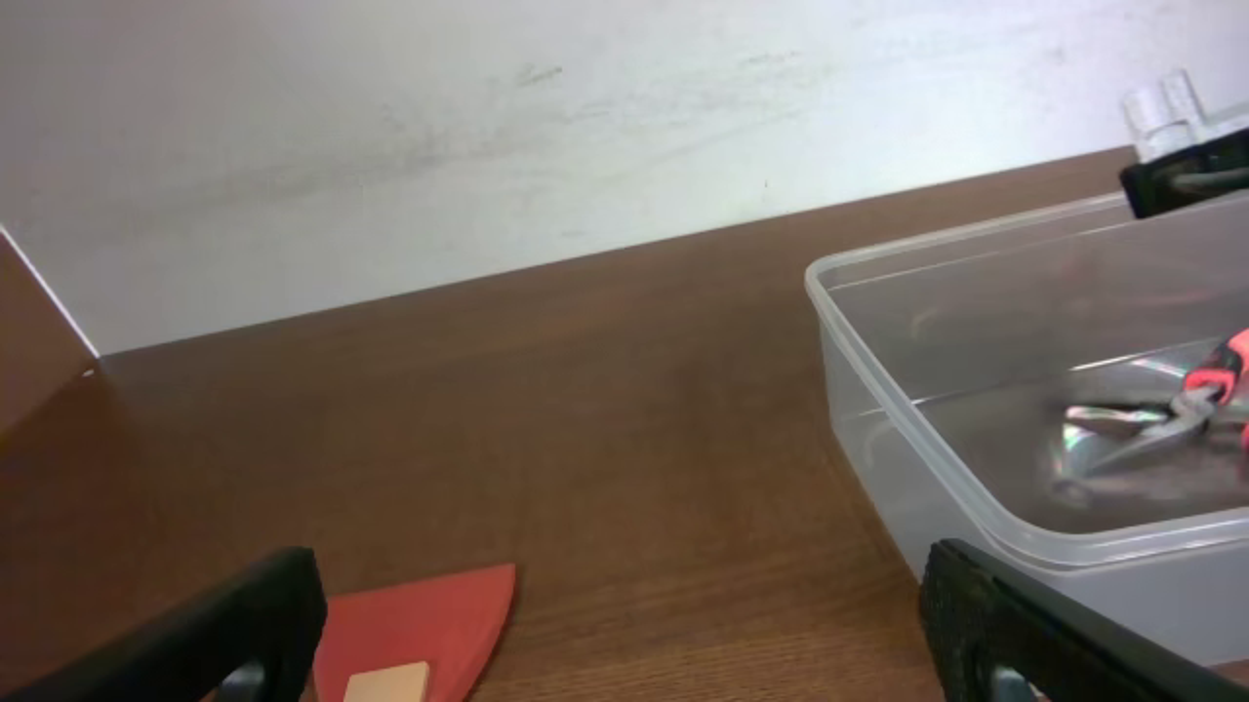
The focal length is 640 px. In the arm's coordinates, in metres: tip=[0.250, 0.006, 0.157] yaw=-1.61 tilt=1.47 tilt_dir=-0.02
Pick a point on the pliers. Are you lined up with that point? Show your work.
Pliers: pixel (1152, 428)
Where the gripper would land if lowered vertically: below the image
Offset right in the image ≈ 0.232 m
Offset up in the image ≈ 0.179 m
Image right, in the arm's axes = (cos(yaw), sin(yaw)) = (cos(-1.61), sin(-1.61)) = (-0.039, -0.999)
Image up, in the arm's axes = (-sin(yaw), cos(yaw)) = (0.999, -0.039)
Move = offset right × image right + offset up × image up = 0.232 × (-0.039, -0.999) + 0.179 × (0.999, -0.039) = (0.170, -0.239) m
Goal = tip + move = (0.250, 0.006) + (0.170, -0.239) = (0.420, -0.233) m
Length of the move = √(0.170² + (-0.239)²) = 0.293 m
Lined up (within 0.02 m)? 0.293 ≥ 0.02, so no
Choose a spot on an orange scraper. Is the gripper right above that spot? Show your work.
Orange scraper: pixel (410, 634)
Where the gripper would land if lowered vertically: below the image
Offset right in the image ≈ -0.127 m
Offset up in the image ≈ 0.108 m
Image right, in the arm's axes = (cos(yaw), sin(yaw)) = (cos(-1.61), sin(-1.61)) = (-0.039, -0.999)
Image up, in the arm's axes = (-sin(yaw), cos(yaw)) = (0.999, -0.039)
Move = offset right × image right + offset up × image up = -0.127 × (-0.039, -0.999) + 0.108 × (0.999, -0.039) = (0.113, 0.123) m
Goal = tip + move = (0.250, 0.006) + (0.113, 0.123) = (0.363, 0.129) m
Length of the move = √(0.113² + 0.123²) = 0.167 m
Lined up (within 0.02 m)? 0.167 ≥ 0.02, so no
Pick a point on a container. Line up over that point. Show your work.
Container: pixel (1000, 320)
Where the gripper would land if lowered vertically: below the image
Offset right in the image ≈ 0.177 m
Offset up in the image ≈ 0.226 m
Image right, in the arm's axes = (cos(yaw), sin(yaw)) = (cos(-1.61), sin(-1.61)) = (-0.039, -0.999)
Image up, in the arm's axes = (-sin(yaw), cos(yaw)) = (0.999, -0.039)
Move = offset right × image right + offset up × image up = 0.177 × (-0.039, -0.999) + 0.226 × (0.999, -0.039) = (0.219, -0.186) m
Goal = tip + move = (0.250, 0.006) + (0.219, -0.186) = (0.469, -0.180) m
Length of the move = √(0.219² + (-0.186)²) = 0.287 m
Lined up to begin with (within 0.02 m)? 0.287 ≥ 0.02, so no
